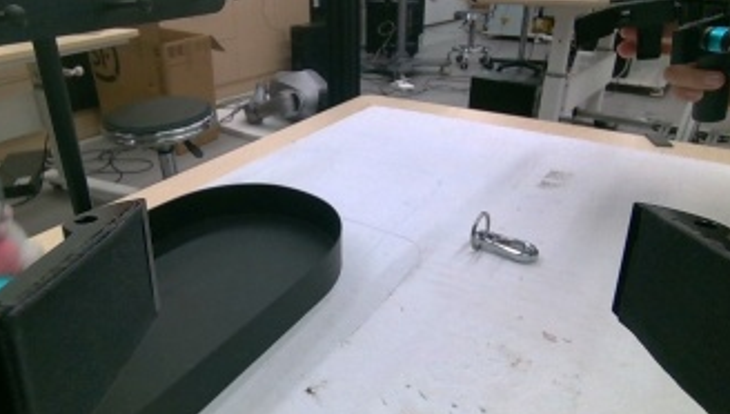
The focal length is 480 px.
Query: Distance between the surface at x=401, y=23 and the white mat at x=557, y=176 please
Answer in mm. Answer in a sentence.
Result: The Euclidean distance from the surface at x=401, y=23 to the white mat at x=557, y=176 measures 3361 mm.
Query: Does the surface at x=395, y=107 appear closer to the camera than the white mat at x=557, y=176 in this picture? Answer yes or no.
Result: No.
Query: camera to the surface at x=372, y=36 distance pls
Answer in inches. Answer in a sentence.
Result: The range from the camera to the surface at x=372, y=36 is 149.0 in.
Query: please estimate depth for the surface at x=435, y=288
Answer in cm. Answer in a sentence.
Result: The surface at x=435, y=288 appears at a camera distance of 33.9 cm.
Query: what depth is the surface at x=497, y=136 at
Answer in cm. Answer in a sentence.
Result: In this image, the depth of the surface at x=497, y=136 is roughly 61.2 cm.
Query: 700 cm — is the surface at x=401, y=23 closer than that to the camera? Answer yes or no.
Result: Yes.
